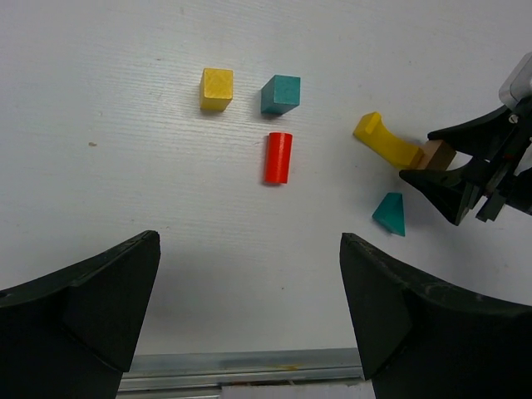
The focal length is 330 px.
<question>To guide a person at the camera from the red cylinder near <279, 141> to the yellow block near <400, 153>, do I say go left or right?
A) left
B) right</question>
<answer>B) right</answer>
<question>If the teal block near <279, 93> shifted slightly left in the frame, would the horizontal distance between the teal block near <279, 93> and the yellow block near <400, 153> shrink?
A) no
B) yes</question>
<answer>A) no</answer>
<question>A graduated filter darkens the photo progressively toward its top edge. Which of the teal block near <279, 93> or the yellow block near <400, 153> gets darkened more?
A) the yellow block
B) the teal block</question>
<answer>B) the teal block</answer>
